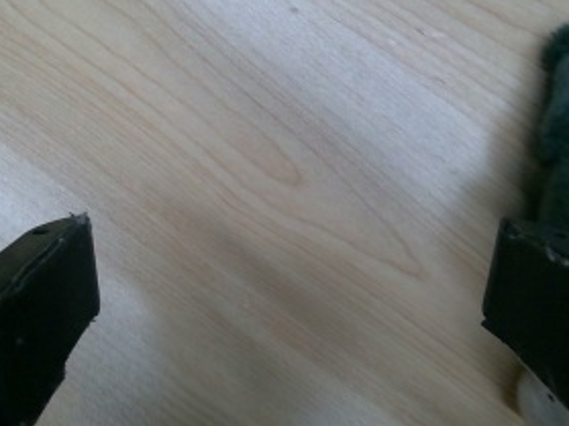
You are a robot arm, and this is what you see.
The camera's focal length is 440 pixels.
From point (x=188, y=404), how far is point (x=504, y=355)? Report lengths in inches. A rough figure will do. Return JSON.
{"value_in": 4}
How far away from the viewer does point (x=188, y=404) sit? Report lengths in inches. A rough figure will do. Return JSON.
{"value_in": 5}
Find the real distance, not the image one, between point (x=567, y=43) and point (x=186, y=204). Report lengths in inches. A rough figure will do. Return JSON.
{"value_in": 5}
Estimate the camera's range to point (x=504, y=355). Report lengths in inches. A rough figure will do. Return JSON.
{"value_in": 6}
Could you tell me how far apart point (x=207, y=47) and point (x=127, y=17) really are? Report lengths in inches. A rough figure will do. Return JSON.
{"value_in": 1}
How far from the camera would you say point (x=567, y=43) is? Report lengths in inches. A rough figure will do. Return JSON.
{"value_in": 6}
Determine whether point (x=127, y=17) is positioned at a distance of less than 11 inches from the camera. Return JSON.
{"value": true}
